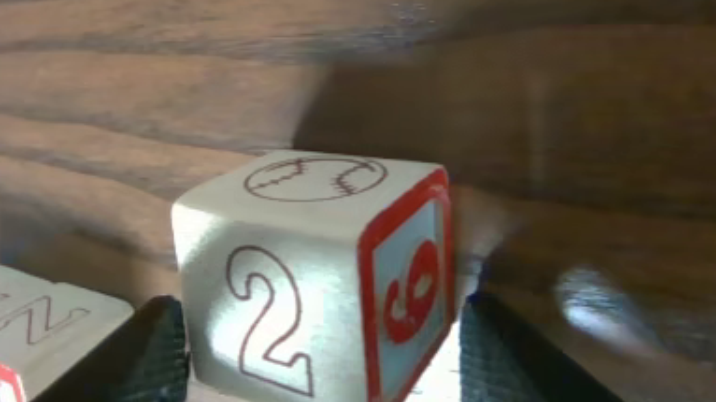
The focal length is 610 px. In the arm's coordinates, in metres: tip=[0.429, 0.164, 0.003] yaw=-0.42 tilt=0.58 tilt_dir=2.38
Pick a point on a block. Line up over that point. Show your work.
Block: at (313, 234)
Spot straight below the gripper: (316, 341)
Offset right in the image ≈ 0.008 m
Offset up in the image ≈ 0.024 m
Image right, in the arm's axes = (cos(yaw), sin(yaw)) = (cos(-0.42), sin(-0.42)) = (0.913, -0.408)
Image up, in the arm's axes = (-sin(yaw), cos(yaw)) = (0.408, 0.913)
Move = offset right × image right + offset up × image up = 0.008 × (0.913, -0.408) + 0.024 × (0.408, 0.913) = (0.017, 0.019) m
New position = tip + move = (0.429, 0.164) + (0.017, 0.019) = (0.446, 0.183) m
Distance to move = √(0.017² + 0.019²) = 0.025 m
Lined up before the move (within 0.02 m)? 0.025 ≥ 0.02, so no
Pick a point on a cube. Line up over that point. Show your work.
Cube: at (0, 330)
Spot straight below the gripper: (316, 341)
Offset right in the image ≈ -0.080 m
Offset up in the image ≈ -0.024 m
Image right, in the arm's axes = (cos(yaw), sin(yaw)) = (cos(-0.42), sin(-0.42)) = (0.913, -0.408)
Image up, in the arm's axes = (-sin(yaw), cos(yaw)) = (0.408, 0.913)
Move = offset right × image right + offset up × image up = -0.080 × (0.913, -0.408) + (-0.024) × (0.408, 0.913) = (-0.083, 0.011) m
New position = tip + move = (0.429, 0.164) + (-0.083, 0.011) = (0.346, 0.175) m
Distance to move = √((-0.083)² + 0.011²) = 0.084 m
Lined up before the move (within 0.02 m)? 0.084 ≥ 0.02, so no
